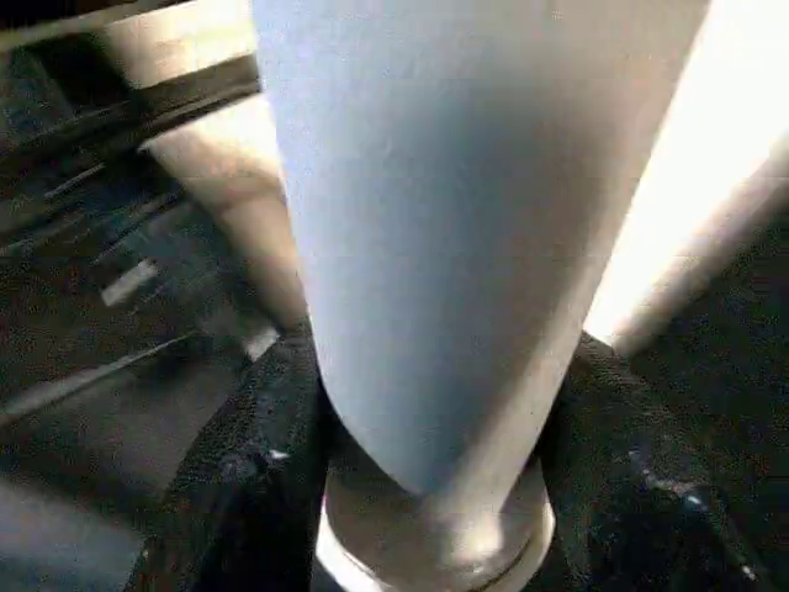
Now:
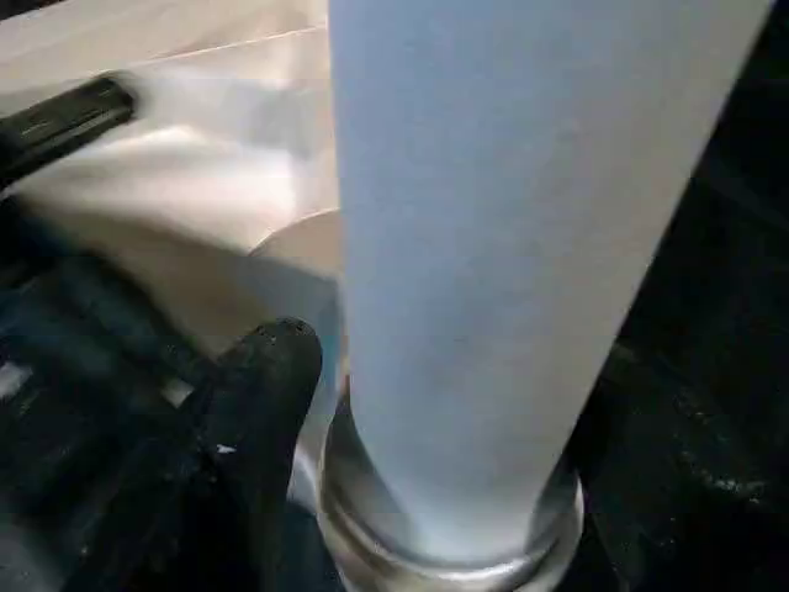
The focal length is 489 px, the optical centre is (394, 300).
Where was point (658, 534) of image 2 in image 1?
on the gripper
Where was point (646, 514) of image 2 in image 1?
on the gripper
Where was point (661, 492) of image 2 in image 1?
on the gripper
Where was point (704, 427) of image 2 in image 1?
on the gripper
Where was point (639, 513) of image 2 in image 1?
on the gripper
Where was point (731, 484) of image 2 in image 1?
on the gripper
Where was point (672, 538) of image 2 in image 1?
on the gripper
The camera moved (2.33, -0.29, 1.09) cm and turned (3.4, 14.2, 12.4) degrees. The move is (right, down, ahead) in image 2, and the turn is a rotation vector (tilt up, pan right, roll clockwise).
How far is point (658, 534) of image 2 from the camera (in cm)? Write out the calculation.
Same point in image 1: it moves with the camera, so can't triangulate
Estimated depth ≈ 6.7 cm
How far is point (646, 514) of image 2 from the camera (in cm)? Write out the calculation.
Same point in image 1: it moves with the camera, so can't triangulate
Estimated depth ≈ 6.9 cm
